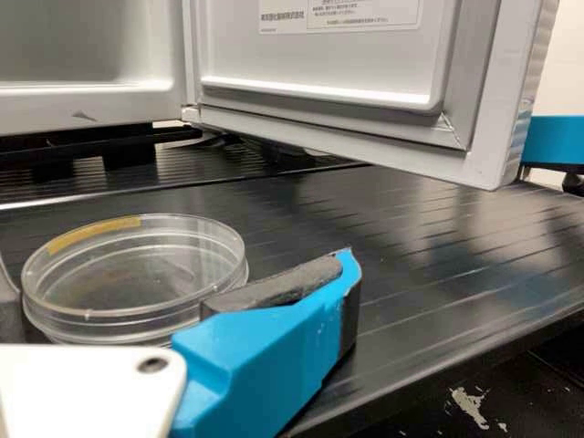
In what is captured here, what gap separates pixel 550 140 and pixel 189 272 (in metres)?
0.26

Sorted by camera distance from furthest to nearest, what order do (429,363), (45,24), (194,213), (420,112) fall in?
(45,24) → (194,213) → (420,112) → (429,363)

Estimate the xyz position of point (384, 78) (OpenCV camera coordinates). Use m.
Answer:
(0.062, -0.089, 0.266)

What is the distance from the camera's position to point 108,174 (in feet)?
1.28

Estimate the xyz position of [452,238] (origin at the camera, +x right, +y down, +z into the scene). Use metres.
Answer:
(0.107, 0.015, 0.270)

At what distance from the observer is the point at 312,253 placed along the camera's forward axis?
0.799 ft

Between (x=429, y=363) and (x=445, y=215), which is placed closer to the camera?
(x=429, y=363)

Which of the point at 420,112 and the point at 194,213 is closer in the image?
the point at 420,112

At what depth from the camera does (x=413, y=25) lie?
0.24 m

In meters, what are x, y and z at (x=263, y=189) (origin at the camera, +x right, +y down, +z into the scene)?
(-0.022, -0.023, 0.360)

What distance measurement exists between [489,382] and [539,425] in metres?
0.05

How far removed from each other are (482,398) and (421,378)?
258 millimetres

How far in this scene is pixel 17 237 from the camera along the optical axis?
25.1cm

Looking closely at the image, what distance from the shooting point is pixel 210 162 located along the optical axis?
44.8cm

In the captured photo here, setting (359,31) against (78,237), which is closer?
(78,237)

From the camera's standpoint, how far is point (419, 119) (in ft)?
0.83

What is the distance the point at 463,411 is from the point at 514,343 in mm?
204

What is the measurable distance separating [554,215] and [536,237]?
2.39 inches

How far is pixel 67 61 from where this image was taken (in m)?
0.58

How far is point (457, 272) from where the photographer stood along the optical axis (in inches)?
8.92

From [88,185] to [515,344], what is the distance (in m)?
0.33

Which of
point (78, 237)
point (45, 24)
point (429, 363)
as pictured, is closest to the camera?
point (429, 363)

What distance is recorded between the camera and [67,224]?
272 mm
